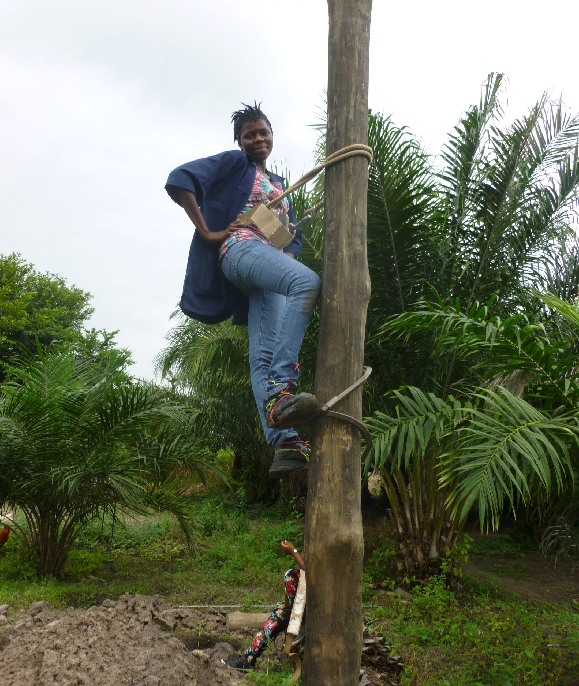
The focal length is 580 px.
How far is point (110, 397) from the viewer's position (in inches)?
209

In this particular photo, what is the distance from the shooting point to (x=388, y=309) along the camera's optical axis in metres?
5.91

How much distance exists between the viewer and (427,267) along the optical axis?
5770 mm

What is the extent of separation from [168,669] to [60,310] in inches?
815

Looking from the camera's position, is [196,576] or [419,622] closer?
[419,622]

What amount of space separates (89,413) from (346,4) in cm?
416

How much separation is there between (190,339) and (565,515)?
6359 millimetres

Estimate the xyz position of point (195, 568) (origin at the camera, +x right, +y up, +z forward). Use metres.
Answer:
(-1.07, -2.57, 6.58)

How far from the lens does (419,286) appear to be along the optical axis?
5.89 metres

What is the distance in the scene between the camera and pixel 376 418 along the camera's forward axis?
552 centimetres

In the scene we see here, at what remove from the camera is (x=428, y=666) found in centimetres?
404

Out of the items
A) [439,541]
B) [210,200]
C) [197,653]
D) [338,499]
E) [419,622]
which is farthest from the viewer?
[439,541]

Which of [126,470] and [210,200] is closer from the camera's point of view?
[210,200]

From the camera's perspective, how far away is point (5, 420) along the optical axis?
196 inches

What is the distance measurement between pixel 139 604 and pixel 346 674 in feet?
10.6

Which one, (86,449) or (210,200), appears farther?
(86,449)

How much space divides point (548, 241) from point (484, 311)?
2814mm

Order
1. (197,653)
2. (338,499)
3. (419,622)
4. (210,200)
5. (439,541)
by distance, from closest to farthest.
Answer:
(338,499) < (210,200) < (197,653) < (419,622) < (439,541)

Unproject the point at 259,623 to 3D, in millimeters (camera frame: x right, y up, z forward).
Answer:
(-242, -2267, 4676)

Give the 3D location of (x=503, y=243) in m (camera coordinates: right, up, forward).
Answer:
(2.09, 0.96, 5.64)

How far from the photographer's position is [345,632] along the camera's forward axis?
213 centimetres

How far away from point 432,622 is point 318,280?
12.5ft

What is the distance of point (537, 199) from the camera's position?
5633 millimetres
